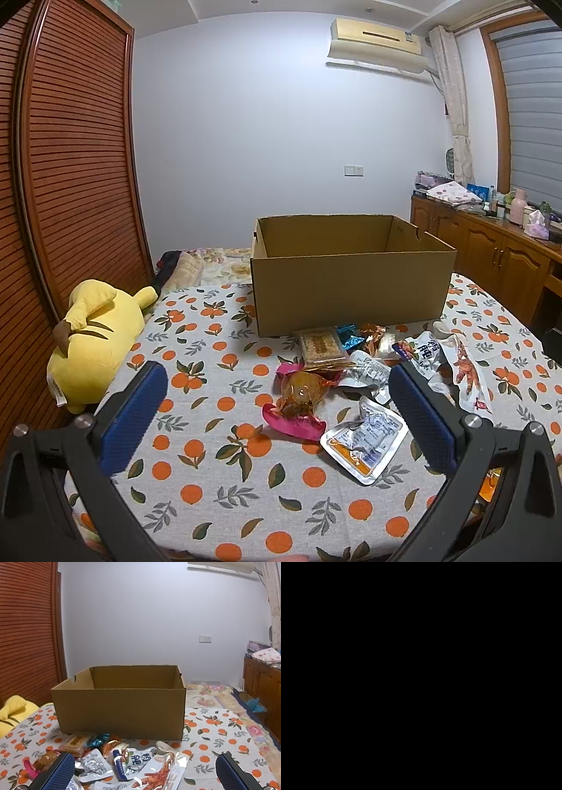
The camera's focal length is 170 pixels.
[INFO] true distance the floral bedspread @ column 242, row 711 to the open cardboard box @ column 119, row 708 (m): 1.01
[INFO] farther object (the open cardboard box @ column 119, row 708 | the white chicken-foot packet @ column 155, row 786): open cardboard box
[INFO] the surface at column 190, row 619 depth (from camera) (m): 2.04
[INFO] how much farther the surface at column 72, row 629 is than the surface at column 200, row 784 (m): 2.04
